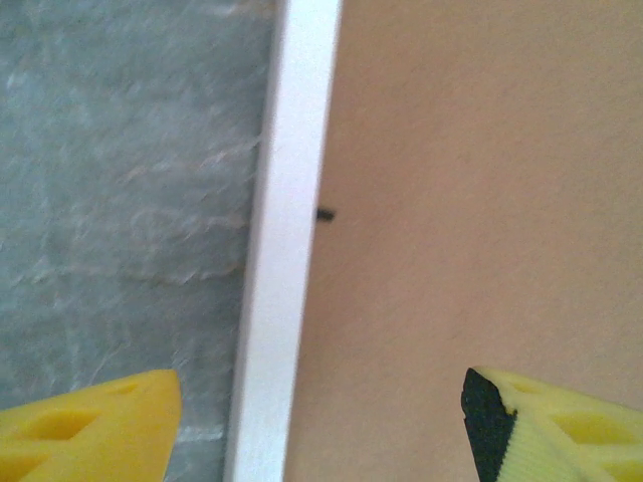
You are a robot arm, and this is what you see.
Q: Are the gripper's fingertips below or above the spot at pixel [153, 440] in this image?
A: Above.
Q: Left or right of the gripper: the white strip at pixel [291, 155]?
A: Left.
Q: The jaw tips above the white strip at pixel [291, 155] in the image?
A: No.
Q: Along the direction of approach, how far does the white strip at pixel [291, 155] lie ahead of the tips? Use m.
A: 0.064 m.
